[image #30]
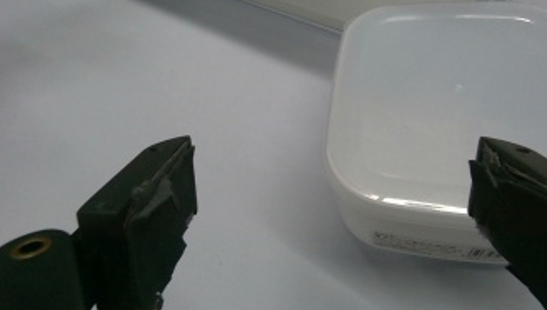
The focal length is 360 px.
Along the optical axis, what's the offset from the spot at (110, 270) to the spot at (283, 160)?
Approx. 16.4 cm

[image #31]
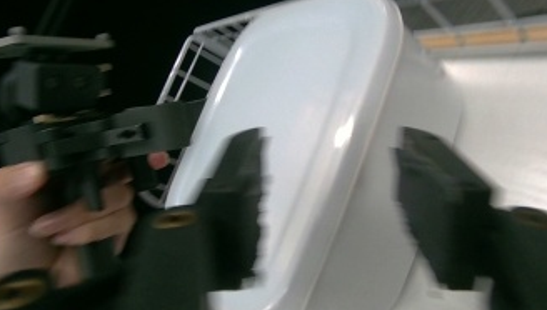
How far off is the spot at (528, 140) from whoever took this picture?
Approx. 28.8 cm

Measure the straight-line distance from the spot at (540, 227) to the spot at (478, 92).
Approx. 32.0 cm

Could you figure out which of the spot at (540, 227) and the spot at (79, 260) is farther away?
The spot at (79, 260)

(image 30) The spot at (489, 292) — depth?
Approx. 16.9 cm

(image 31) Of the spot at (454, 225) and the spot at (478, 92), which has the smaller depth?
The spot at (454, 225)

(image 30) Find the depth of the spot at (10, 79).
Approx. 33.9 cm

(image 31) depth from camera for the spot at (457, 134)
Approx. 34.1 cm

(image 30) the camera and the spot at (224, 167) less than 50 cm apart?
Yes

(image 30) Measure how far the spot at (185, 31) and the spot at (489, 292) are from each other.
Approx. 30.2 cm

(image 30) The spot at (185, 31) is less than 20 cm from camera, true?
No

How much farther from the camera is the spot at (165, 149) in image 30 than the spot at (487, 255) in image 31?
2.3 cm

